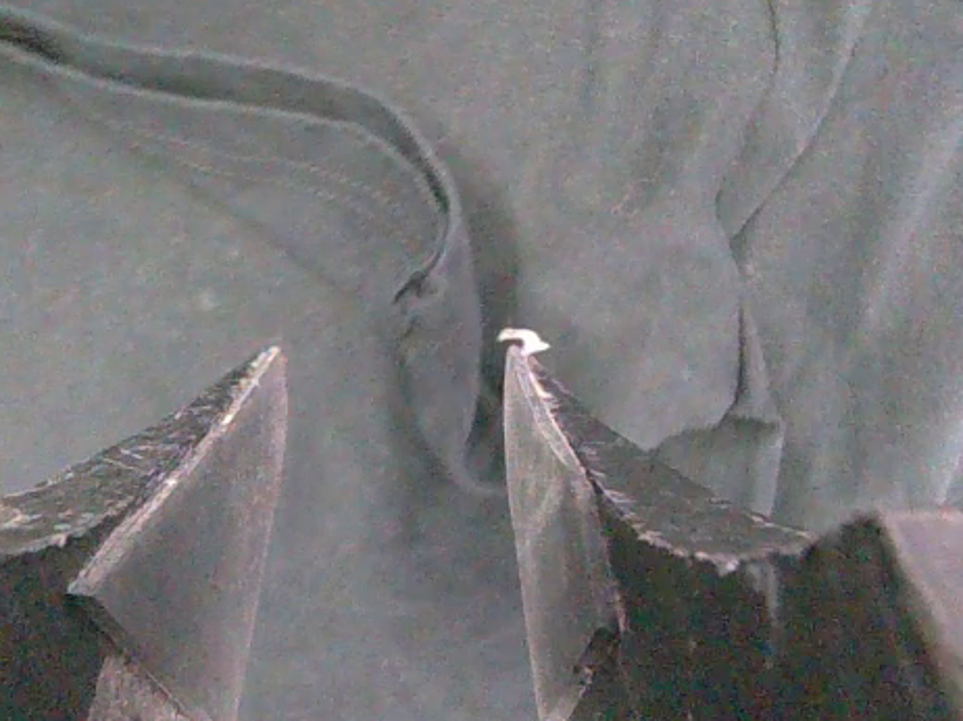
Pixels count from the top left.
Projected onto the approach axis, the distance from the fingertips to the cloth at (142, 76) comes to 6.1 cm.
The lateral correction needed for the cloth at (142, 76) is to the left.
